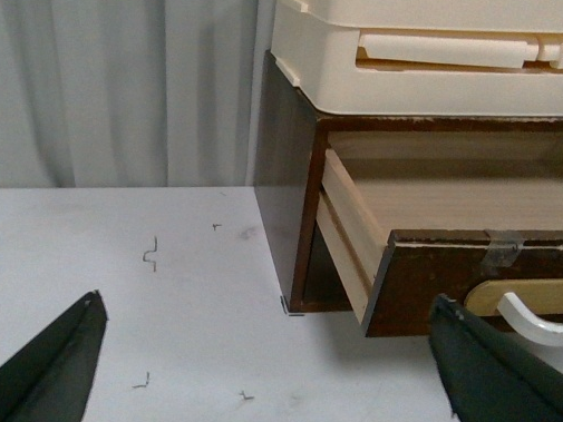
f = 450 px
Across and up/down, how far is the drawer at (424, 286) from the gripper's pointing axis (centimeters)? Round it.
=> right 11 centimeters / down 10 centimeters
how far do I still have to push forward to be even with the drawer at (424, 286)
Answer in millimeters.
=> ~122 millimeters
